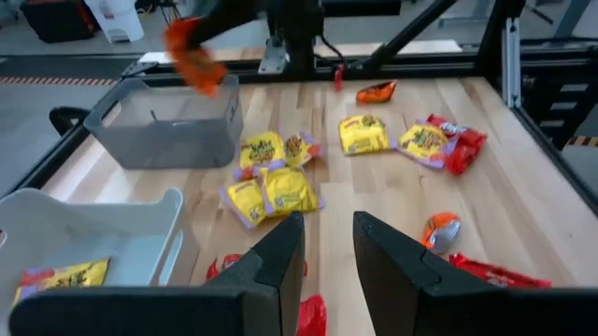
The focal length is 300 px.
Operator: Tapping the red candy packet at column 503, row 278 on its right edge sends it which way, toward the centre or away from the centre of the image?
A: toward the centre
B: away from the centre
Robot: A
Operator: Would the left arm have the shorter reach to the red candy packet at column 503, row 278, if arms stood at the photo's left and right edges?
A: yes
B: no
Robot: B
